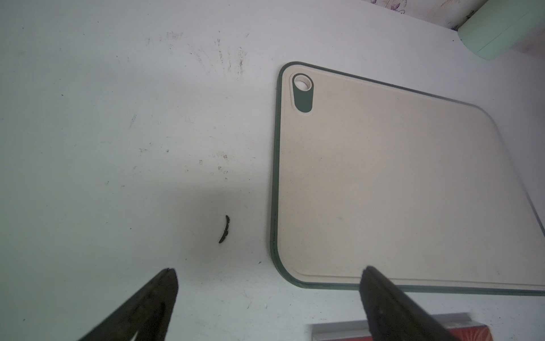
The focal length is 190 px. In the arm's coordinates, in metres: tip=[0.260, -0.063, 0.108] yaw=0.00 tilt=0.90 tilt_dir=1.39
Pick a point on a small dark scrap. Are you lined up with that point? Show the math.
Small dark scrap: pixel (226, 231)
Going straight down, the gripper lands at: (248, 266)
Error right in the image: about -0.024 m
Error up in the image: about 0.031 m
Image right, in the arm's axes = (cos(yaw), sin(yaw)) = (cos(0.00), sin(0.00)) = (1.000, 0.000)
Image up, in the arm's axes = (-sin(yaw), cos(yaw)) = (0.000, 1.000)
Move = error right * image right + error up * image up = -0.024 * (1.000, 0.000) + 0.031 * (0.000, 1.000) = (-0.024, 0.031) m
New position = tip + move = (0.260, -0.063) + (-0.024, 0.031) = (0.236, -0.032) m
Distance to move = sqrt((-0.024)^2 + 0.031^2) = 0.039 m
Lined up (within 0.02 m)? 0.039 >= 0.02, so no
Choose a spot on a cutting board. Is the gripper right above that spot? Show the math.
Cutting board: pixel (400, 193)
Going straight down, the gripper lands at: (248, 266)
Error right in the image: about 0.195 m
Error up in the image: about 0.078 m
Image right, in the arm's axes = (cos(yaw), sin(yaw)) = (cos(0.00), sin(0.00)) = (1.000, 0.000)
Image up, in the arm's axes = (-sin(yaw), cos(yaw)) = (0.000, 1.000)
Move = error right * image right + error up * image up = 0.195 * (1.000, 0.000) + 0.078 * (0.000, 1.000) = (0.195, 0.078) m
New position = tip + move = (0.260, -0.063) + (0.195, 0.078) = (0.455, 0.015) m
Distance to move = sqrt(0.195^2 + 0.078^2) = 0.210 m
Lined up (within 0.02 m)? 0.210 >= 0.02, so no
